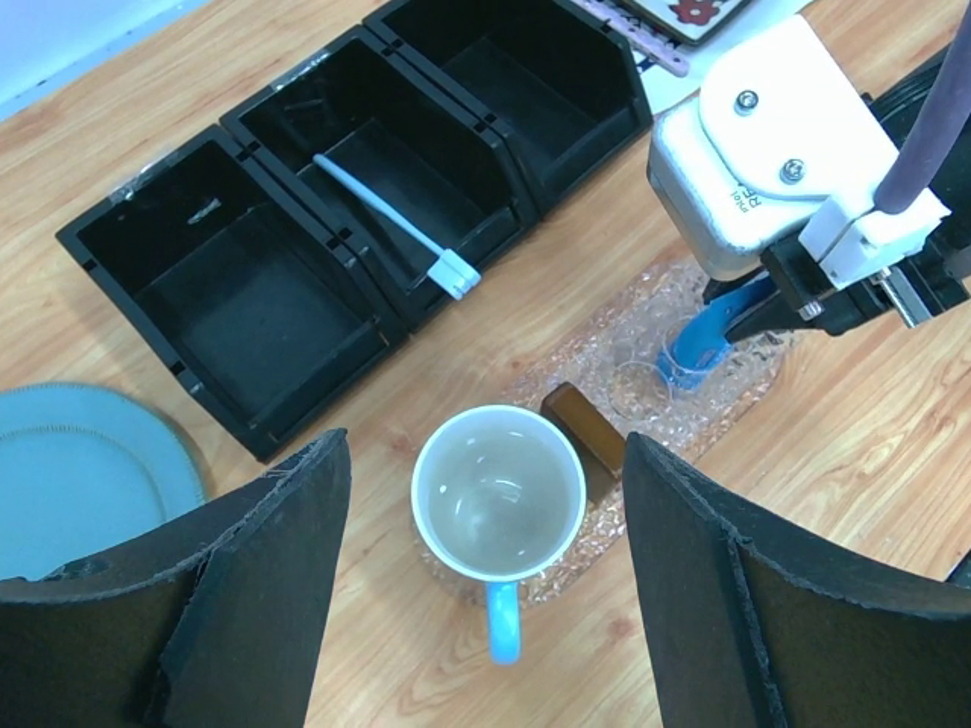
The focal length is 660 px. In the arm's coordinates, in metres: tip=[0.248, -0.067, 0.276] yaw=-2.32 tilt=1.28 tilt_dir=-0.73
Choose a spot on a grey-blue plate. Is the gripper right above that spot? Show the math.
Grey-blue plate: pixel (52, 470)
Going straight down, the gripper lands at: (502, 556)
Error right in the picture ≈ -0.283 m
Error up in the picture ≈ 0.053 m
Picture right, in the arm's axes = (cos(yaw), sin(yaw)) = (cos(-2.32), sin(-2.32)) = (-0.681, -0.732)
Picture up, in the arm's axes = (-sin(yaw), cos(yaw)) = (0.732, -0.681)
Move = error right × picture right + error up × picture up = -0.283 × (-0.681, -0.732) + 0.053 × (0.732, -0.681) = (0.232, 0.171) m
Target = tip + move = (0.248, -0.067) + (0.232, 0.171) = (0.480, 0.104) m
Distance to move = √(0.232² + 0.171²) = 0.288 m
Lined up (within 0.02 m)? 0.288 ≥ 0.02, so no
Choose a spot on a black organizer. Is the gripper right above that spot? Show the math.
Black organizer: pixel (263, 279)
Going straight down, the gripper lands at: (502, 556)
Error right in the picture ≈ -0.171 m
Error up in the picture ≈ 0.194 m
Picture right, in the arm's axes = (cos(yaw), sin(yaw)) = (cos(-2.32), sin(-2.32)) = (-0.681, -0.732)
Picture up, in the arm's axes = (-sin(yaw), cos(yaw)) = (0.732, -0.681)
Move = error right × picture right + error up × picture up = -0.171 × (-0.681, -0.732) + 0.194 × (0.732, -0.681) = (0.258, -0.007) m
Target = tip + move = (0.248, -0.067) + (0.258, -0.007) = (0.506, -0.074) m
Distance to move = √(0.258² + (-0.007)²) = 0.258 m
Lined up (within 0.02 m)? 0.258 ≥ 0.02, so no
